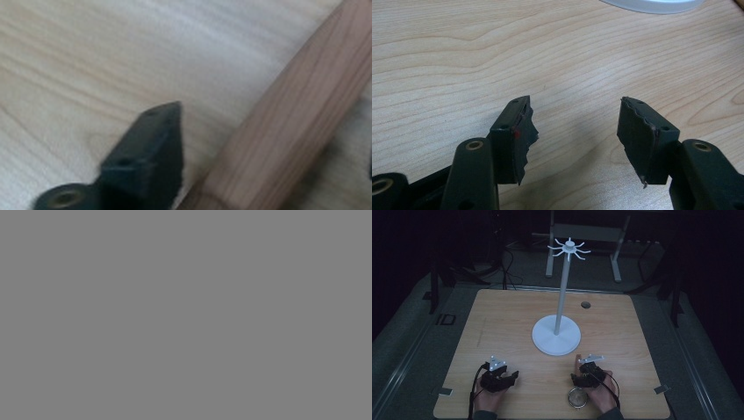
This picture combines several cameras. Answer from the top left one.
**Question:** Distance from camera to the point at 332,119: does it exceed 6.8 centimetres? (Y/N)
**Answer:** Y

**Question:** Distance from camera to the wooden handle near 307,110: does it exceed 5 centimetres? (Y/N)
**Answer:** Y

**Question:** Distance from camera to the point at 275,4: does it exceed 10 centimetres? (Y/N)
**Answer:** Y

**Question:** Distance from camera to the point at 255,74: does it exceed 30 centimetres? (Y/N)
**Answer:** N

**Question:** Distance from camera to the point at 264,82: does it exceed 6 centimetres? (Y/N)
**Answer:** Y

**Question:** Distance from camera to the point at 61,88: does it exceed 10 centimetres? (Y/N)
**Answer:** Y

